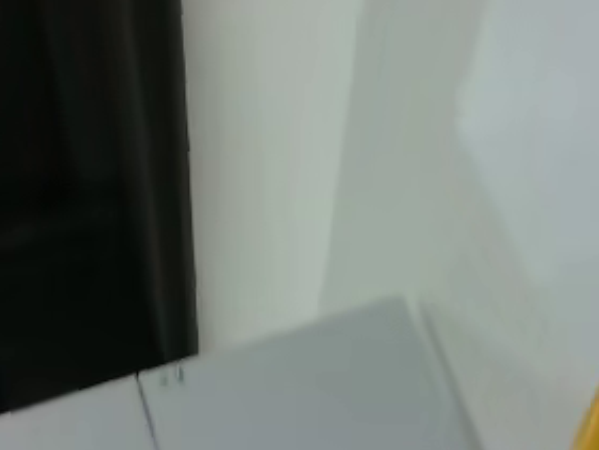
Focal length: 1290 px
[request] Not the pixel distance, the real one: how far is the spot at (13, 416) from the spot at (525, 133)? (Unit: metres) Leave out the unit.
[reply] 0.78
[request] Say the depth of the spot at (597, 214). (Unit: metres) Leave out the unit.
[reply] 1.01
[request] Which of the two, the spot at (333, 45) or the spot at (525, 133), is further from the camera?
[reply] spot at (333, 45)
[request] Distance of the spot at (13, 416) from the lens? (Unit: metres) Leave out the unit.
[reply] 1.58
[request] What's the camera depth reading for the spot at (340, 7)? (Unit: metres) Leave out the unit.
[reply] 1.61
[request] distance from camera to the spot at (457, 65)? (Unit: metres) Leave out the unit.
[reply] 1.25
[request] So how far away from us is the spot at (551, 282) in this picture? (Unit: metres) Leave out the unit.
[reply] 1.13
